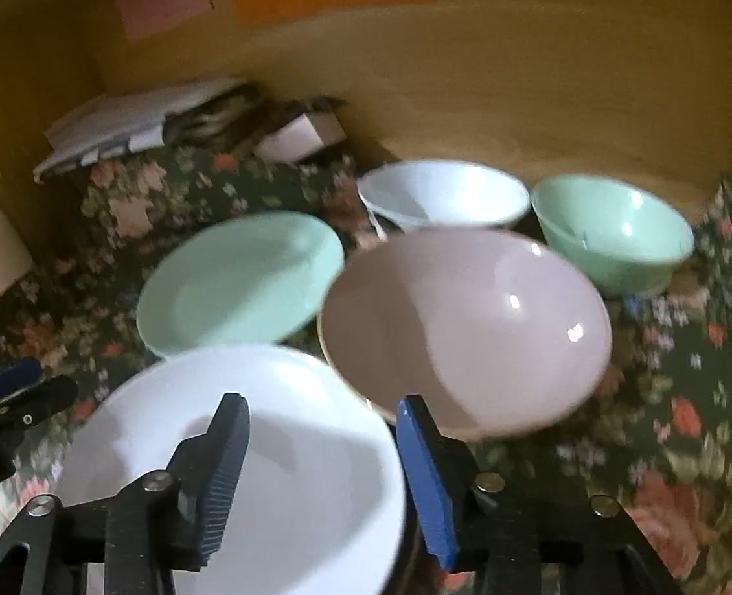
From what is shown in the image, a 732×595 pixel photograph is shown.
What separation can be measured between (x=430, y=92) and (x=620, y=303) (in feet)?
0.827

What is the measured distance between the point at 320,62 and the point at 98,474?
1.323 feet

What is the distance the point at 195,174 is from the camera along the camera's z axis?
1.097 ft

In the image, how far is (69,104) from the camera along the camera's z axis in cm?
38.0

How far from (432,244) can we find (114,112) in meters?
0.398

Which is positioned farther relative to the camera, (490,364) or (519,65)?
(519,65)

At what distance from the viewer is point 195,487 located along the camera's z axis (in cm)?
7.0

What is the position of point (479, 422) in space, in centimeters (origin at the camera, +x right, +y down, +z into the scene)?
(6.3, 6.6, 20.3)

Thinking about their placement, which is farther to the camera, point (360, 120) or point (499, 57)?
point (360, 120)

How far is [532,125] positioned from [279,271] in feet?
0.898

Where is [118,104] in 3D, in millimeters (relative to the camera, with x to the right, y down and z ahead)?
(-305, -251, 393)

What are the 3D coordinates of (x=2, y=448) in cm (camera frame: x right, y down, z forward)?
(-15.0, 6.3, 10.6)

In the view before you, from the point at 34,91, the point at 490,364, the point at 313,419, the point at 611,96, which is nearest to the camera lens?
the point at 313,419

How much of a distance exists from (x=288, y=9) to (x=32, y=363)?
1.250ft

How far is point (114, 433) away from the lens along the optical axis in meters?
0.199

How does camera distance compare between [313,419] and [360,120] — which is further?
[360,120]

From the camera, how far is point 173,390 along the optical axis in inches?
8.68

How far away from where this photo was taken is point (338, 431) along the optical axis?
19.5 cm

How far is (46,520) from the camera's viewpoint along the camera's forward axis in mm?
49

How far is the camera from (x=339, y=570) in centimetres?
14.2

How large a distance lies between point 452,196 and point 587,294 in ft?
0.638

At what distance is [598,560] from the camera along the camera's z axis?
0.052 metres

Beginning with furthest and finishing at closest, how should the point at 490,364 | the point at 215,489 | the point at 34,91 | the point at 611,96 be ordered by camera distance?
1. the point at 34,91
2. the point at 611,96
3. the point at 490,364
4. the point at 215,489
